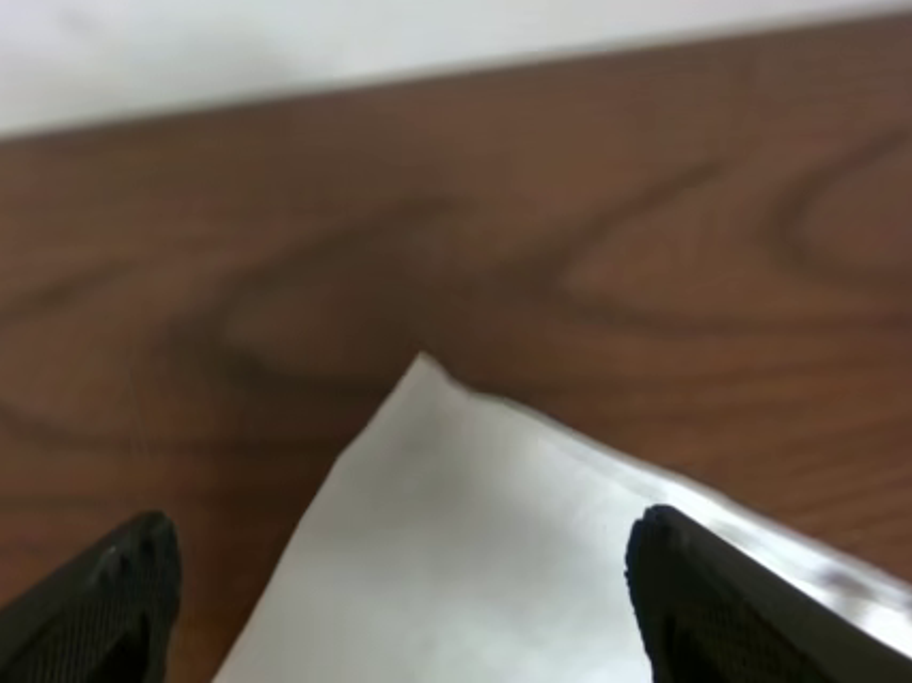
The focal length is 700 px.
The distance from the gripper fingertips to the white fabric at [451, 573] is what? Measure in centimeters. 10.0 centimeters.
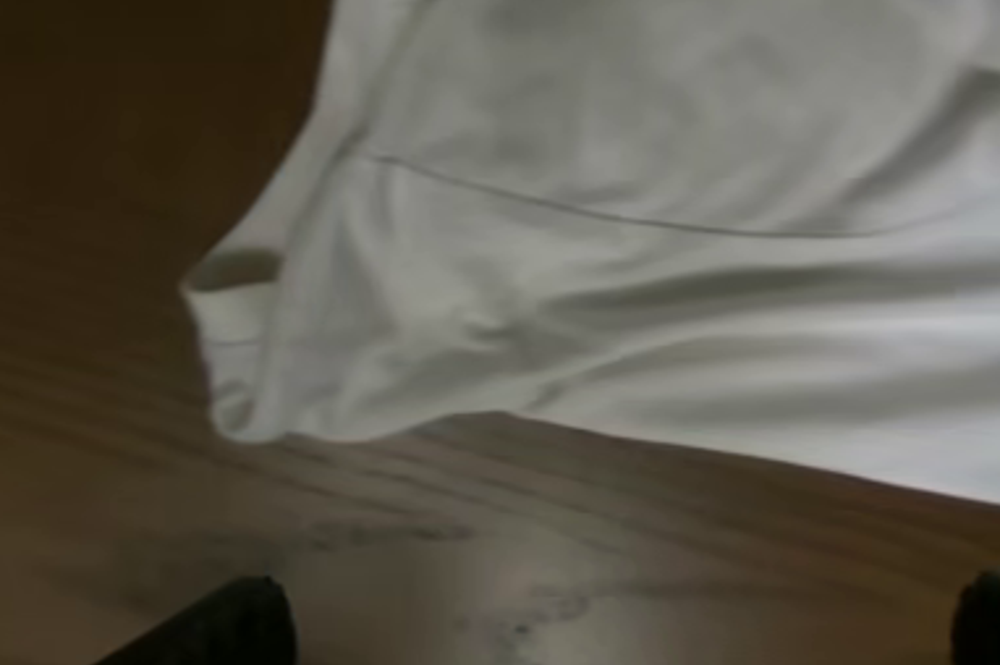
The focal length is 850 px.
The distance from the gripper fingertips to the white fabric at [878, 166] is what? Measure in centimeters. 17.2 centimeters.
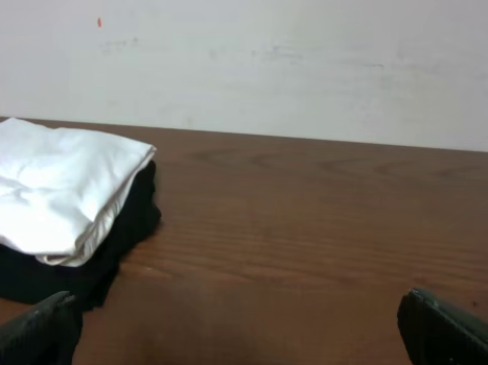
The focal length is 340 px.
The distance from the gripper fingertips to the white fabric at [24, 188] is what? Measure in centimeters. 25.5 centimeters.
